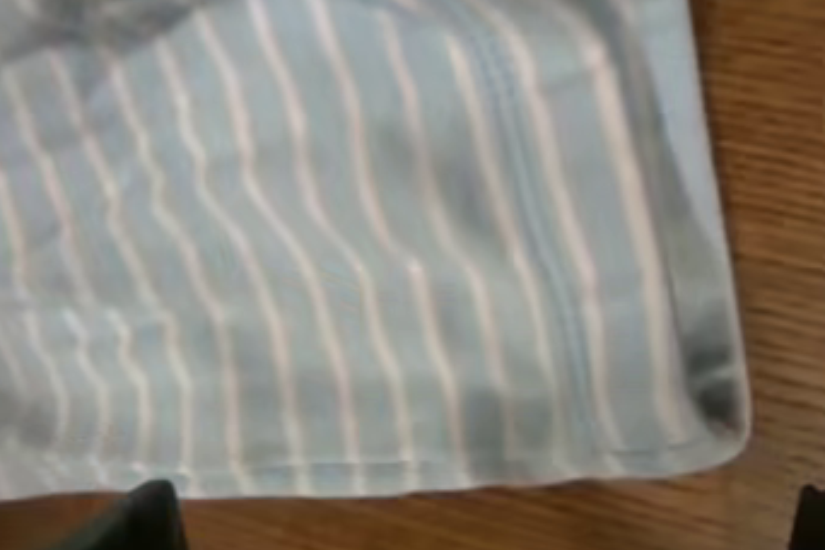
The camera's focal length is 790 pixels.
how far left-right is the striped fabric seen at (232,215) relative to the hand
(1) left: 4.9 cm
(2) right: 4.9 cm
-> 1
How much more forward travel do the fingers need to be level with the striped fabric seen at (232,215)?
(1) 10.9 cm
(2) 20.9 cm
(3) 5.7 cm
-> 3
